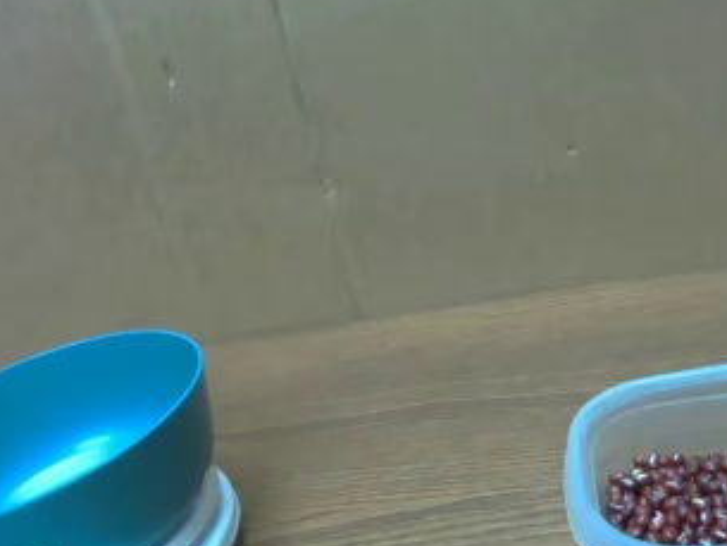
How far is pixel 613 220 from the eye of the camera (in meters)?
0.58

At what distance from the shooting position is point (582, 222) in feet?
1.94

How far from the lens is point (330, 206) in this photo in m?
0.63

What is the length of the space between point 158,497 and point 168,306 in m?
0.36

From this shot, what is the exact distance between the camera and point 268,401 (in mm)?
567

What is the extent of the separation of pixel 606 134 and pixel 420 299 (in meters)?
0.20

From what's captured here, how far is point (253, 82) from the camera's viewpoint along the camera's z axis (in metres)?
0.60

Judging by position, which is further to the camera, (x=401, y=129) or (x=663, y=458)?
(x=401, y=129)

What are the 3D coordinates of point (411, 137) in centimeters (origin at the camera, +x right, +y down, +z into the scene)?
(3.8, -10.2, 59.3)

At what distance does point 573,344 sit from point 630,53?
20.8cm

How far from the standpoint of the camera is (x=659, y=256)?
0.59 m

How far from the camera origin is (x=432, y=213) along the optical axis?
61.3cm

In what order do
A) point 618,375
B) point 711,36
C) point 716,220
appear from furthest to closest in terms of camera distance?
point 716,220 → point 711,36 → point 618,375

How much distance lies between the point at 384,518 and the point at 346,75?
329mm

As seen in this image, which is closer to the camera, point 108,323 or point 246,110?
point 246,110

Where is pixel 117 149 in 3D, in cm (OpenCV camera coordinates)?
(-19.3, -9.7, 64.6)

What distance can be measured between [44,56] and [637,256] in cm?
48.2

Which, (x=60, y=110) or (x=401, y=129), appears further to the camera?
(x=60, y=110)

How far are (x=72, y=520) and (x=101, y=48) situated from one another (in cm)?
40.3

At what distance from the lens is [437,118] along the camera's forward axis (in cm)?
58.3

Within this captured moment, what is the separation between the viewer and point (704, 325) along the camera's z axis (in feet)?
1.65

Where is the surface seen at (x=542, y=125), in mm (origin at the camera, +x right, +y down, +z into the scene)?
(133, -109, 568)

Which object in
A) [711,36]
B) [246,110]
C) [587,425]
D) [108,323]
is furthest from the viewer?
[108,323]
